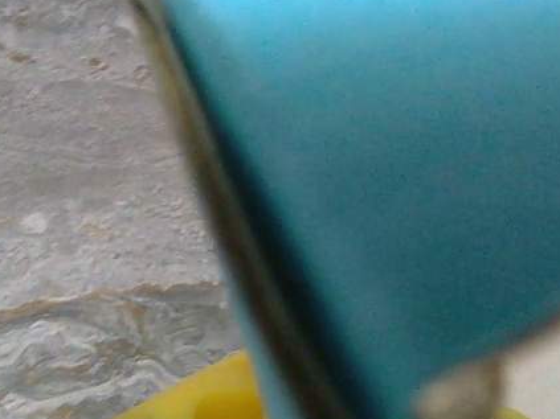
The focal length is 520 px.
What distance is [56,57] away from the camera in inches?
10.28

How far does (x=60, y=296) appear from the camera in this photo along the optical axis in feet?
0.80

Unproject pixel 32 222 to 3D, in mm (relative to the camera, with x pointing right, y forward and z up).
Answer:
(-114, 247, -6)

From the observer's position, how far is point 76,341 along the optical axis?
0.24 m

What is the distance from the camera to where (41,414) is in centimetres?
23.6

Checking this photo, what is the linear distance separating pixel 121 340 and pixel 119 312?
0.49 inches

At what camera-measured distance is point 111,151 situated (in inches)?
10.25

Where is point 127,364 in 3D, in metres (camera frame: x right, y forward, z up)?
(-0.070, 0.247, -0.071)

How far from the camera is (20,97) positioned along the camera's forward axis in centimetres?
25.5

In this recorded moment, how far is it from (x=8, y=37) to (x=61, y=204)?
0.09m

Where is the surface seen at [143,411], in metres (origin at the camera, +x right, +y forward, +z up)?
(-0.018, 0.070, -0.026)

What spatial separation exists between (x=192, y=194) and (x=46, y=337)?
0.09 m

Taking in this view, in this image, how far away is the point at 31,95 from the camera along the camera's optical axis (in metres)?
0.26

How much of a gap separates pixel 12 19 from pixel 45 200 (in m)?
0.09

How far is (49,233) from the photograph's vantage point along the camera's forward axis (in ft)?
0.81

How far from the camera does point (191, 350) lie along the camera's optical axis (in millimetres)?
254

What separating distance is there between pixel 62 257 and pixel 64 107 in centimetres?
7.3
